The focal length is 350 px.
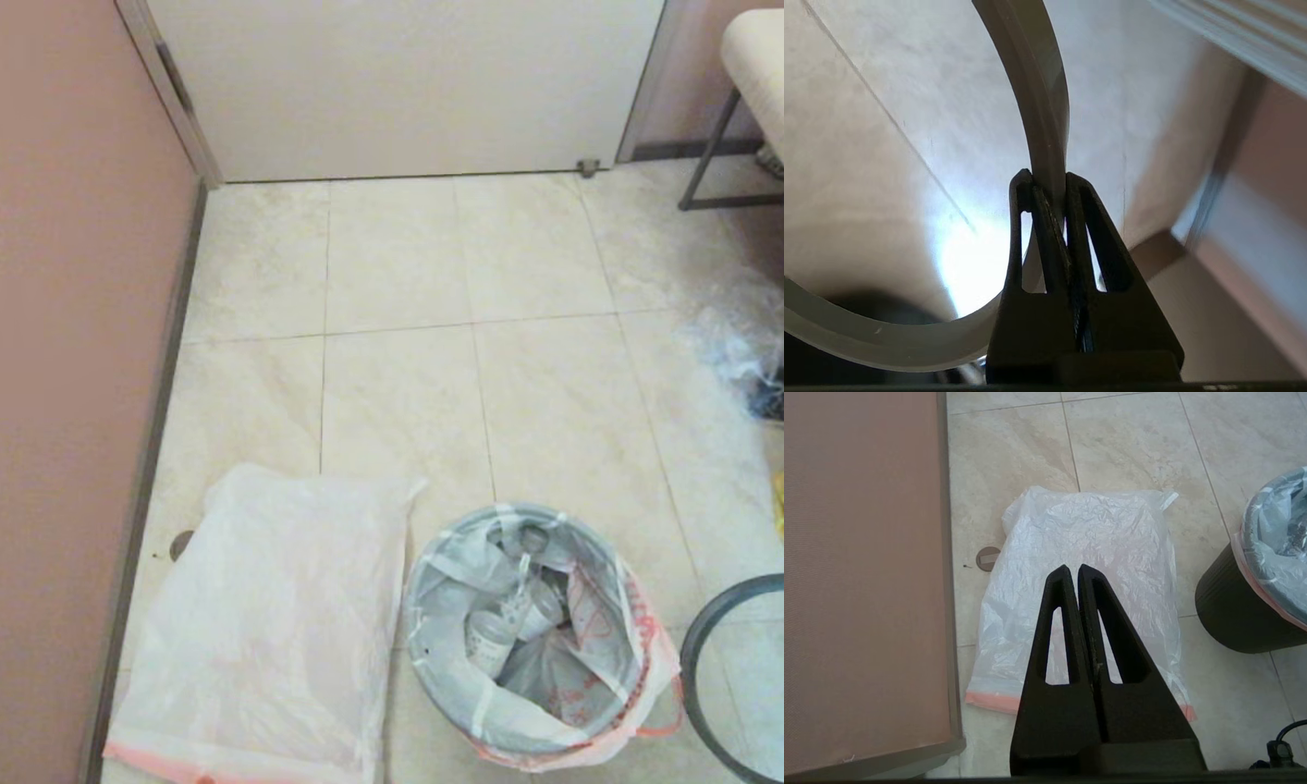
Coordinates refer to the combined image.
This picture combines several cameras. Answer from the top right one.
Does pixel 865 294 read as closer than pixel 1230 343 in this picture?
Yes

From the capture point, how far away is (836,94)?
13.05 inches

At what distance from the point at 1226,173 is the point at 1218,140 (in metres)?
0.104

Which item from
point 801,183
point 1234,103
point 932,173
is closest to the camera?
point 801,183

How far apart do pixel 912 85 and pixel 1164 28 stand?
0.361 metres

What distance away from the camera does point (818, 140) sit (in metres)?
0.355

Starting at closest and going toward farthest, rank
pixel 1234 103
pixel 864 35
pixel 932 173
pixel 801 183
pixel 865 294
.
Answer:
pixel 864 35 → pixel 801 183 → pixel 932 173 → pixel 865 294 → pixel 1234 103

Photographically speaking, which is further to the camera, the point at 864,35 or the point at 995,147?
the point at 995,147

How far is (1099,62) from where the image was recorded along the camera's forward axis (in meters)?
0.483

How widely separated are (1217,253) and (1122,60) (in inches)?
31.74

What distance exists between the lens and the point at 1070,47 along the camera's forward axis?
1.446 ft

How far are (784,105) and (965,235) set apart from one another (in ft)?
1.126

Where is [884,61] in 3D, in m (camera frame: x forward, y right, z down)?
(0.335, -0.156, -0.131)

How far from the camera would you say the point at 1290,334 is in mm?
966

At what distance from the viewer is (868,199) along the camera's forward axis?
446 millimetres

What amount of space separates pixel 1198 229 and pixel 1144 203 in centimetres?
34.4

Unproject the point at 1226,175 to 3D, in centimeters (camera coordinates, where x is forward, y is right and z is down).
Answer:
(86.6, 43.5, -4.9)

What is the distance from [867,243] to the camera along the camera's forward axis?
497 mm

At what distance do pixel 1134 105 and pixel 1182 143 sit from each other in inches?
8.53

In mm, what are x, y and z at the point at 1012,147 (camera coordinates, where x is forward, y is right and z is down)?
(513, -49, -70)

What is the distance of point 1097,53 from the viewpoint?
1.549ft

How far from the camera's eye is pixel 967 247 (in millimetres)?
626

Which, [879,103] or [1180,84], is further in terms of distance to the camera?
[1180,84]
